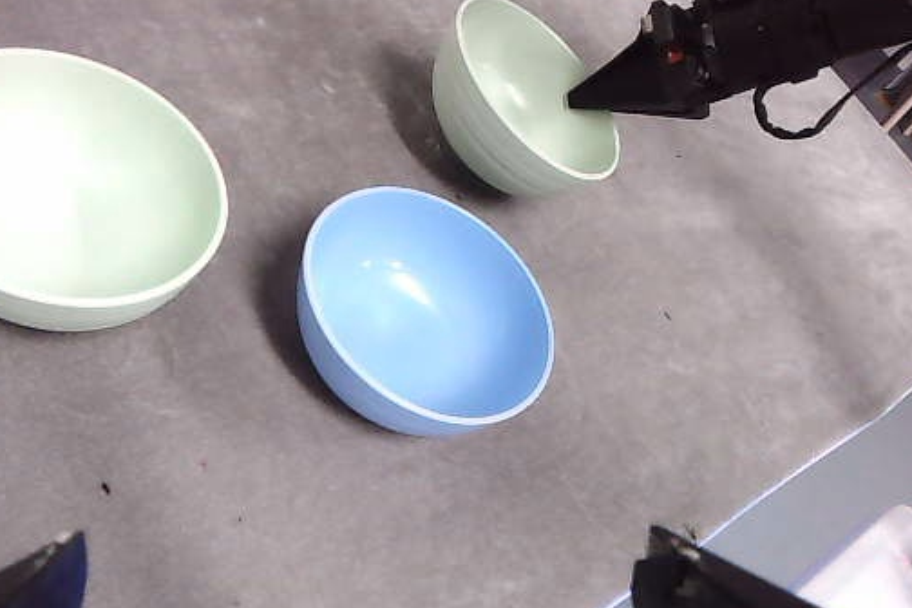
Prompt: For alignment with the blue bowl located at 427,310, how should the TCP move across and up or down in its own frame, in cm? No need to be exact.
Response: right: 3 cm and down: 4 cm

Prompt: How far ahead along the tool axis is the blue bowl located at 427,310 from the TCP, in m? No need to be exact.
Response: ~0.33 m

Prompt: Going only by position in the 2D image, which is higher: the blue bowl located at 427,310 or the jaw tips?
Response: the blue bowl located at 427,310

